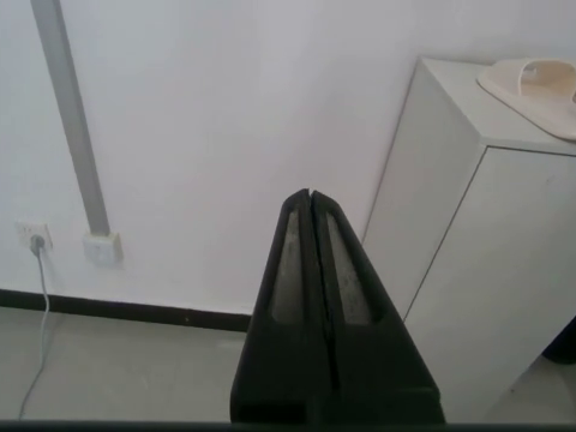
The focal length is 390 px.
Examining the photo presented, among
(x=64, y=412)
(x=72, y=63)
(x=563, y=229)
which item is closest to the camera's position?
(x=563, y=229)

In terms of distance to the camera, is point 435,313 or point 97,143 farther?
point 97,143

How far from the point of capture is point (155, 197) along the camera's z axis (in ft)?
2.278

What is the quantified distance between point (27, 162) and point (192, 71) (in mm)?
339

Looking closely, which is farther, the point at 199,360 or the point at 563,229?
the point at 199,360

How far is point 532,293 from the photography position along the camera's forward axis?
0.487 meters

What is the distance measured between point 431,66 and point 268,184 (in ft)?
1.020

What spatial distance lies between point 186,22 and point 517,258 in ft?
1.716

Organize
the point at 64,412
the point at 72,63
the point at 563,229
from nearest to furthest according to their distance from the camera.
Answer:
the point at 563,229 < the point at 72,63 < the point at 64,412

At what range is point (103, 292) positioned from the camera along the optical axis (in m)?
0.836

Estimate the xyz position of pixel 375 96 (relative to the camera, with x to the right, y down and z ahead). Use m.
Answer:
(0.132, -0.182, 0.596)

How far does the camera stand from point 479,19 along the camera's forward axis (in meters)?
0.546

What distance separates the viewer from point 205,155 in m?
0.648

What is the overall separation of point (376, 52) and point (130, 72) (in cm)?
36.2

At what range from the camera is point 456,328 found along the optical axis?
0.530 metres

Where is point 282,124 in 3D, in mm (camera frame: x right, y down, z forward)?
(-9, -146, 621)

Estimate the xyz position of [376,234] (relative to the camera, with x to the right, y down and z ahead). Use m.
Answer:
(0.149, 0.031, 0.665)

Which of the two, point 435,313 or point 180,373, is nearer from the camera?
point 435,313

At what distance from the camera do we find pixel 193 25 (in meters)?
0.539

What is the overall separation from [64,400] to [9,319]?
0.786 ft

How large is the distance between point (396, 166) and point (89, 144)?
1.623 ft

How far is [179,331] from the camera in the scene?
0.879 m

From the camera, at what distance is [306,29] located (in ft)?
1.791
